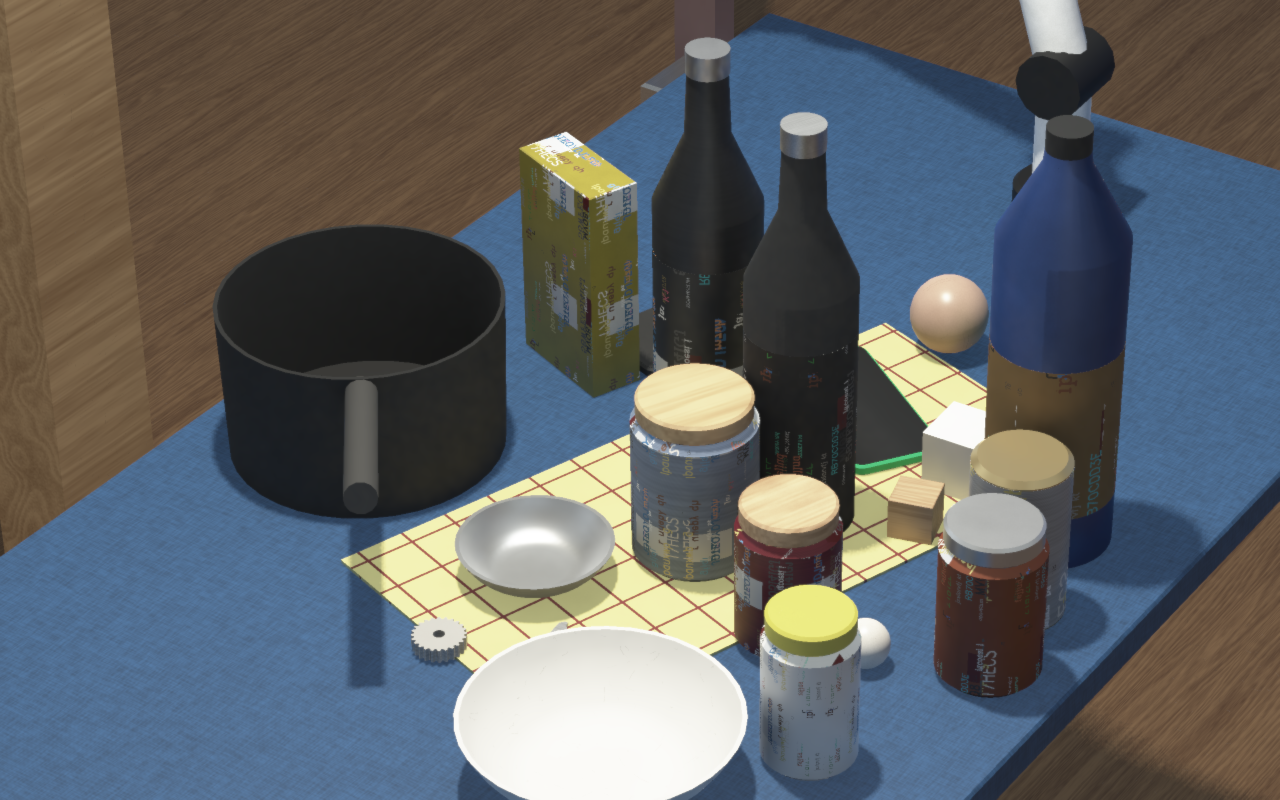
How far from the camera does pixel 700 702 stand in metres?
2.27

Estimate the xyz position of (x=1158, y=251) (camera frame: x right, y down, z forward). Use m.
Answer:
(0.391, -0.112, 2.766)

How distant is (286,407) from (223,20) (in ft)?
8.79

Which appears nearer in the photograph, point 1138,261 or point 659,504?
point 659,504

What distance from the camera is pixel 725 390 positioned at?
2386 mm

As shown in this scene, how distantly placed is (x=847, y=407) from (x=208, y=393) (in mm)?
1974

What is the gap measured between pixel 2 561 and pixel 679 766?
0.51 m

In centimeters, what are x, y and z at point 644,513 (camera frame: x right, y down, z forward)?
(0.3, 7.4, 240.2)

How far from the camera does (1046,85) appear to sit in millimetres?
2715

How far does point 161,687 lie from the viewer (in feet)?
7.67

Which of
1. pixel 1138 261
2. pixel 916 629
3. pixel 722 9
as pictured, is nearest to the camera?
pixel 916 629

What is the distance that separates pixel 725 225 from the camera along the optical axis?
2437 mm

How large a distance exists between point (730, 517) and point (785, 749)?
0.21 m

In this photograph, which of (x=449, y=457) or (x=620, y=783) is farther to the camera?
(x=449, y=457)

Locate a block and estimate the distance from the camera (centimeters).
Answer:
(915, 510), 244.0 centimeters

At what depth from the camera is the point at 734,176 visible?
7.992ft

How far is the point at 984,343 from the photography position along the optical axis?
2.66 metres

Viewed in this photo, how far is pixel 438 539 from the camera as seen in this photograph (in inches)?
97.02
